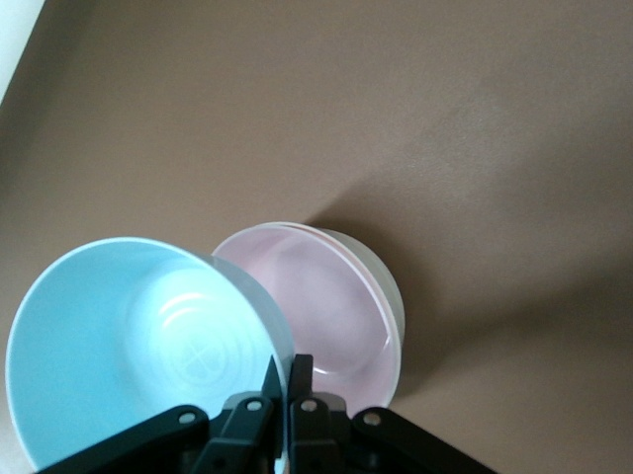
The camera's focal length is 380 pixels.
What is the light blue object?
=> A plastic cup
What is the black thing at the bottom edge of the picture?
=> It is the gripper, with its two fingers close together.
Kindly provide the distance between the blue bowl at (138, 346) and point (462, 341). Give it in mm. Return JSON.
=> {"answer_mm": 165}
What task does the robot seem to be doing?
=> Stacking or unstacking cups
